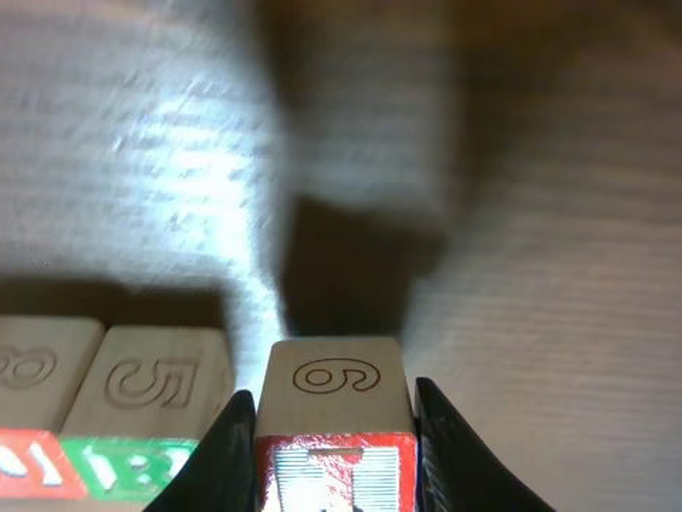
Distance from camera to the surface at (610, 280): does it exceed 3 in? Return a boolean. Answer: True
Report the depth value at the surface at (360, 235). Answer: Roughly 3.8 in.
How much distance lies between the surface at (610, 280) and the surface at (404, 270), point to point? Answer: Roughly 1.9 in.
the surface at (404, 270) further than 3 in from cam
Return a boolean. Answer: True
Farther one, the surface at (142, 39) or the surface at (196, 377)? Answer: The surface at (196, 377).
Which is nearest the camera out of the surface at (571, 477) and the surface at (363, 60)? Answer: The surface at (363, 60).
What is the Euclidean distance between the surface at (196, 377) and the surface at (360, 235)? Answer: Roughly 1.9 in.
